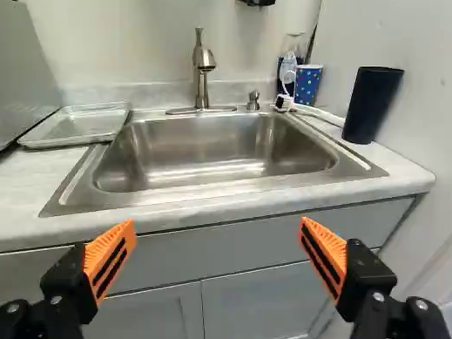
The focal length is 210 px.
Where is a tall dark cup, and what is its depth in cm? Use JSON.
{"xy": [373, 105], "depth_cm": 47.2}
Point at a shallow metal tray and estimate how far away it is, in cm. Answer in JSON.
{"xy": [77, 124], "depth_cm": 67.5}
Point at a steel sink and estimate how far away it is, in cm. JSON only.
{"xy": [212, 172], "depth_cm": 78.3}
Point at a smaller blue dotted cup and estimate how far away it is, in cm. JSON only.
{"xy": [306, 85], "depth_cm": 71.1}
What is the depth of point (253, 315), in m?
0.635
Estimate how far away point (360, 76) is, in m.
0.466
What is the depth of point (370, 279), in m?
0.104
